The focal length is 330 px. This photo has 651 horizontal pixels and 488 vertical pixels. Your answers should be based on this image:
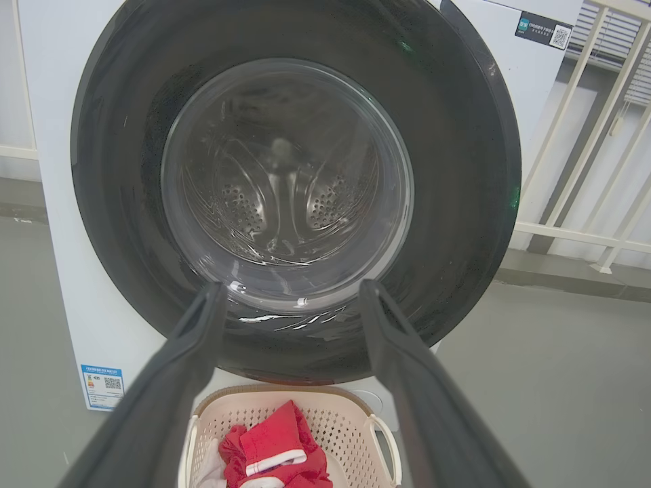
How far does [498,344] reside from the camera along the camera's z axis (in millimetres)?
1063

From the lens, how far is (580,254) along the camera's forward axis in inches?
66.21

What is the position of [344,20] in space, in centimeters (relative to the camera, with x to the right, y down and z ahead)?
(1.9, -21.6, 32.8)

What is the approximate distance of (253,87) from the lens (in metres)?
0.386

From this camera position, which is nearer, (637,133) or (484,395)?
(484,395)

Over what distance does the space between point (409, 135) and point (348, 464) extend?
54.1 cm

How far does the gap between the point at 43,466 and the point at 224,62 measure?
674mm

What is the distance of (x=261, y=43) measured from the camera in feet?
1.116

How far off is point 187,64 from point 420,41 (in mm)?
236

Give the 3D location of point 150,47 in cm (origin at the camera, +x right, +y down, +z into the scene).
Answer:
(-17.3, -19.6, 31.6)

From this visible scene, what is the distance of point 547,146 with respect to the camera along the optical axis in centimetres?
140.9

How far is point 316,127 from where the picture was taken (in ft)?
1.395

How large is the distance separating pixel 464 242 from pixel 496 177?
81 mm

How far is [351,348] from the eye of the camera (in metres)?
0.473

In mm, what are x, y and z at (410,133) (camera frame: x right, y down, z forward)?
(96, -125, 391)

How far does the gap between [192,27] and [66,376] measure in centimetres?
70.9

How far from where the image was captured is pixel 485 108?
0.328 m

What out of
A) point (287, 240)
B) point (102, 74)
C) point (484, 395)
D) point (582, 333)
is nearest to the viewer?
point (102, 74)

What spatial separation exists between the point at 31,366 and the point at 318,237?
68.7 cm

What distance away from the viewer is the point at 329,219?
0.486m

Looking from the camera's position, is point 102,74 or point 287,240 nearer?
point 102,74

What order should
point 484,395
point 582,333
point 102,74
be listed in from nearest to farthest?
1. point 102,74
2. point 484,395
3. point 582,333
